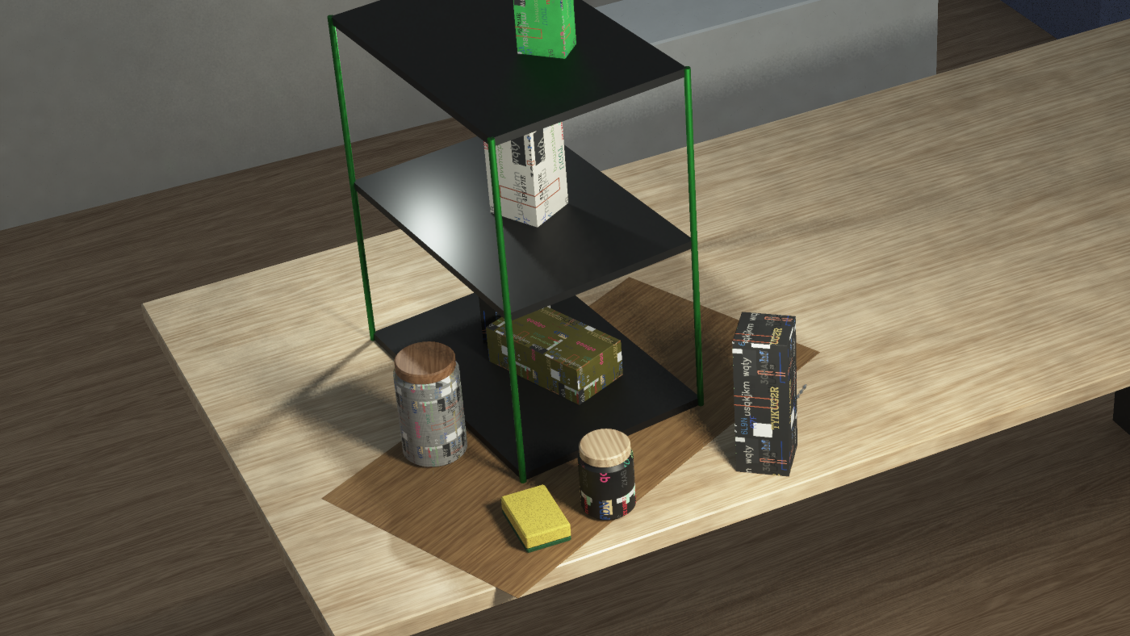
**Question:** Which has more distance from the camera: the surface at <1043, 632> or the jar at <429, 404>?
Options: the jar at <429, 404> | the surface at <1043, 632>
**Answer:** the surface at <1043, 632>

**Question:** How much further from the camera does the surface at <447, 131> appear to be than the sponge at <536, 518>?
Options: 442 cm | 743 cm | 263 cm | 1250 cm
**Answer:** 263 cm

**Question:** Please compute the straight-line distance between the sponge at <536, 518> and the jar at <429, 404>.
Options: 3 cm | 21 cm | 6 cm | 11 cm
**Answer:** 21 cm

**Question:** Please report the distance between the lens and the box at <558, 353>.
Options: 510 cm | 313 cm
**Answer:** 313 cm

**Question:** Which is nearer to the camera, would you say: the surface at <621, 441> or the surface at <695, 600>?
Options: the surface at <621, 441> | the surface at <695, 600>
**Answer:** the surface at <621, 441>

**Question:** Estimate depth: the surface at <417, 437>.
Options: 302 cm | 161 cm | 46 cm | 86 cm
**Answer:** 302 cm

